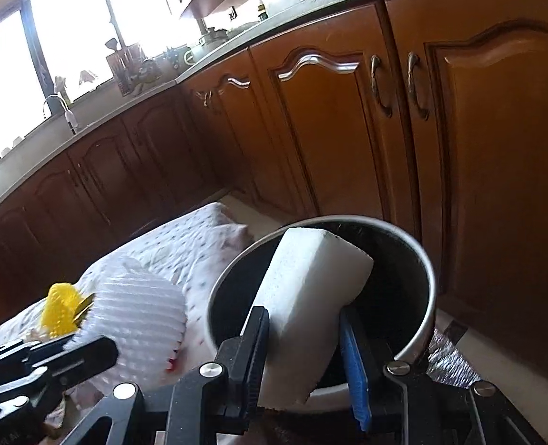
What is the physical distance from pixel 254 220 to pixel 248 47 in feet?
2.73

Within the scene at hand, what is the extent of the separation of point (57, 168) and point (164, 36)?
4.138 feet

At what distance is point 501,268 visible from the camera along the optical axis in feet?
1.35

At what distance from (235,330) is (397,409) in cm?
22.2

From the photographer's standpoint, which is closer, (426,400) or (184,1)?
(426,400)

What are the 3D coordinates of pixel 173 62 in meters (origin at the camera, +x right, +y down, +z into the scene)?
(-0.696, -1.081, 1.690)

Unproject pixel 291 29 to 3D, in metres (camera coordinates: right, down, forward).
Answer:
(0.027, -0.415, 0.532)

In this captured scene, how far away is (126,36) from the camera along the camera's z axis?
1.67m

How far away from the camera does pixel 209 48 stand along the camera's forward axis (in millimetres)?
1435

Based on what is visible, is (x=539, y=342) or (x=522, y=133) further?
(x=539, y=342)

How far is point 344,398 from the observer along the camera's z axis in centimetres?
15.9

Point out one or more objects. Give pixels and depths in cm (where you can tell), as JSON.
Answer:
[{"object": "net", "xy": [137, 317]}, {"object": "white foam block", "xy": [311, 292], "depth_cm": 11.3}]

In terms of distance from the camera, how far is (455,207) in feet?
1.49

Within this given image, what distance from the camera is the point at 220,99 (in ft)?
3.54

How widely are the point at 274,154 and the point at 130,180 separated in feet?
3.20

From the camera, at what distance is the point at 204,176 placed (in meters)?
1.71

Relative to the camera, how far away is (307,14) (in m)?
0.46

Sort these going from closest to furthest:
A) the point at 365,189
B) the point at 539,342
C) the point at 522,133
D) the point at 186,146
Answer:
1. the point at 522,133
2. the point at 539,342
3. the point at 365,189
4. the point at 186,146
